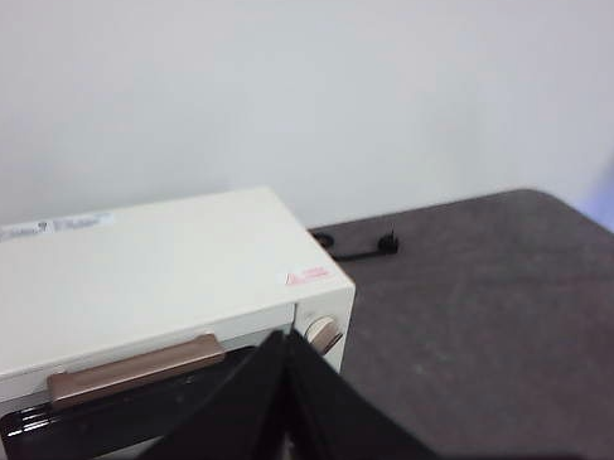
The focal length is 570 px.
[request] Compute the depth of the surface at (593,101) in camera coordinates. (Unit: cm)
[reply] 115.3 cm.
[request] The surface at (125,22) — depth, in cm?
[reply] 67.7 cm.
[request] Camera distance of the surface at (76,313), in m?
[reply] 0.469 m.
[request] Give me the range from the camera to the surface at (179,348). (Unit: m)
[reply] 0.466 m.
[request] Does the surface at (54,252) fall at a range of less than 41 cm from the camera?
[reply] No.
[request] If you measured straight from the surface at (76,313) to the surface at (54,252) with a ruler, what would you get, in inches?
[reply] 3.7 in.
